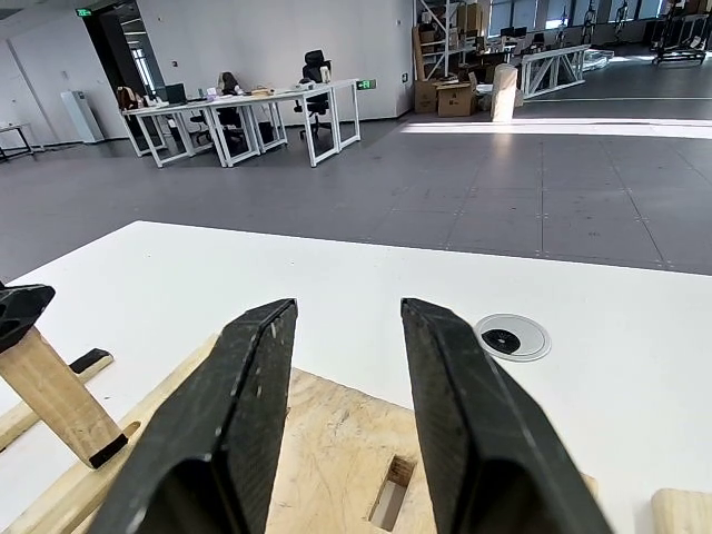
**Question:** For this image, determine the depth of the round metal grommet seen at [511, 335]. Measure in inches. Leave out the unit.
**Answer:** 11.3

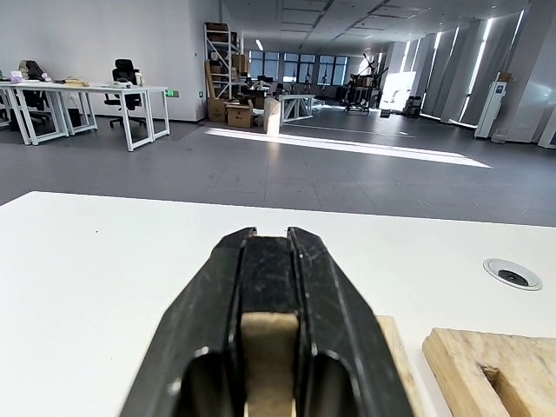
**Question:** For this image, determine the depth of the narrow pale wooden crossbar seen at [268, 348]. Measure in inches. Leave out the unit.
**Answer:** 2.3

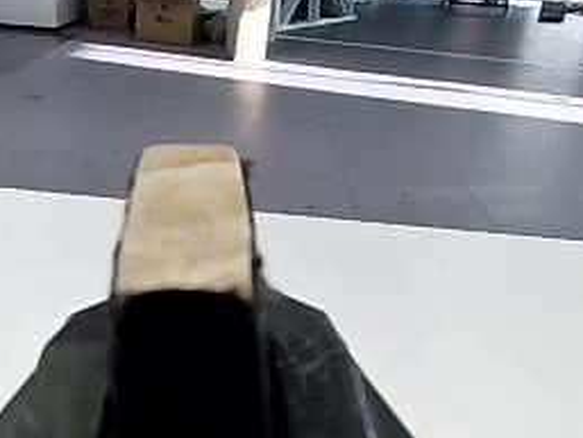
**Question:** For this image, determine the depth of the spot at [373, 298]. Measure in inches. Leave out the unit.
**Answer:** 15.6

